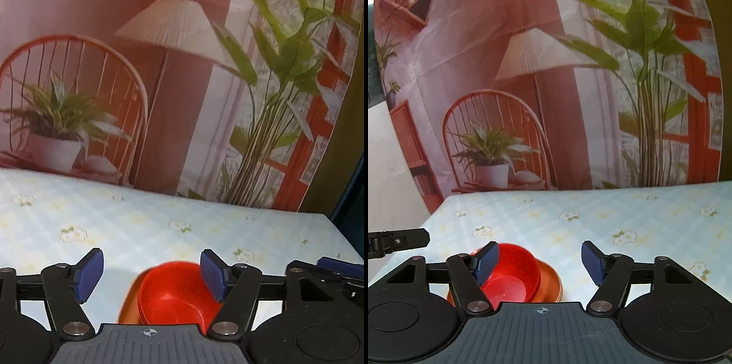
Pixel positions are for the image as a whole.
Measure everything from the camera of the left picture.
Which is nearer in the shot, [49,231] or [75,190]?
[49,231]

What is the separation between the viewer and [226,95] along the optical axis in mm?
569

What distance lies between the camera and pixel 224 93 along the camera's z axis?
1.859 feet

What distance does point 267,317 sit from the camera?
33.2cm

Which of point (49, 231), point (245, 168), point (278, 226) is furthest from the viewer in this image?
point (245, 168)

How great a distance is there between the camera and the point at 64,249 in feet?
1.143

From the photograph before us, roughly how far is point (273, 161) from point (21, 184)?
624mm

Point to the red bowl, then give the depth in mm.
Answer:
[176,298], 291 mm

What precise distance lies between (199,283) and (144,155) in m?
0.399

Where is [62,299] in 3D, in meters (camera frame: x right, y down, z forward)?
(-0.037, 0.038, 0.068)

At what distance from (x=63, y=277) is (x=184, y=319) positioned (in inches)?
9.34

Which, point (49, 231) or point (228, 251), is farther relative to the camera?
point (228, 251)

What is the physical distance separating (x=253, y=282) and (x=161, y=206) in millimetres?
456

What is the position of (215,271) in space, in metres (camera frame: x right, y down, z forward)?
(0.015, 0.040, 0.107)

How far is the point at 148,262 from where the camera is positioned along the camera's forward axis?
383 millimetres

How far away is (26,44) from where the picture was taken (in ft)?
1.456

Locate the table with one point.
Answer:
[87,222]

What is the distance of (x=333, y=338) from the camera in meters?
0.049

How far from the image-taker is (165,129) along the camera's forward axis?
59.5 cm
